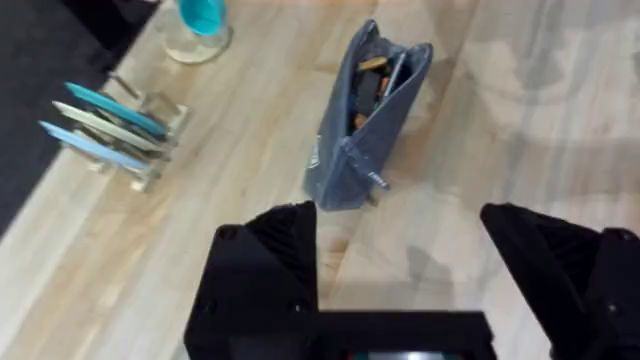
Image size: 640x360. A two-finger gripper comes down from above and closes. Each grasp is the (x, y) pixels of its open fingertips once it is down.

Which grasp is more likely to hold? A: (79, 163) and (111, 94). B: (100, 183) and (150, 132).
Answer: A

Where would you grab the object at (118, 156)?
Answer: [[56, 146], [112, 94]]

